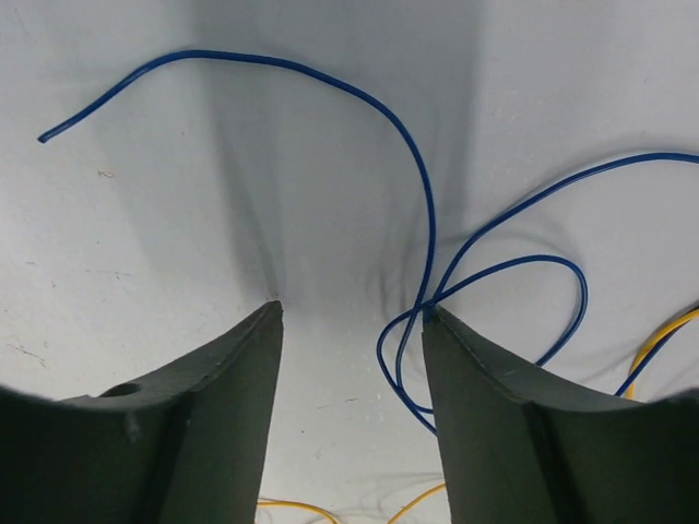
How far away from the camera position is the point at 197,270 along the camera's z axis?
0.492 feet

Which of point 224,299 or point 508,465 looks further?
point 224,299

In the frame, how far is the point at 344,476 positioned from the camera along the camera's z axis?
8.58 inches

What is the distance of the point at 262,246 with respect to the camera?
14.2 cm

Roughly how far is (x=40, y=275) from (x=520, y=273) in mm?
172

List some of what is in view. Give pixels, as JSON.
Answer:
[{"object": "looping blue cable", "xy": [431, 218]}]

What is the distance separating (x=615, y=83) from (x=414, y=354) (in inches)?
4.25

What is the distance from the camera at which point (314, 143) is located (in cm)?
12.1

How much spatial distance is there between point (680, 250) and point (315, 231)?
4.47 inches

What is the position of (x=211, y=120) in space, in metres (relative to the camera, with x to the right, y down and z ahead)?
(-0.040, -0.041, 0.120)

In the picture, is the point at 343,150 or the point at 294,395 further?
the point at 294,395

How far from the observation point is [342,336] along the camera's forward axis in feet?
0.533

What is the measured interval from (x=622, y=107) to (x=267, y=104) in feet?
0.305

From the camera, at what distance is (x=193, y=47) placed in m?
0.109

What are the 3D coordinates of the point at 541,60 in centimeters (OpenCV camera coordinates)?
(4.6, -5.0, 10.4)

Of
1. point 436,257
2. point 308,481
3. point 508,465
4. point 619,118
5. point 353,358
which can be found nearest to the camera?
point 508,465

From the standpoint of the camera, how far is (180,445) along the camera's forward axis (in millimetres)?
67

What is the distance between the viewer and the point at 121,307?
0.163 metres
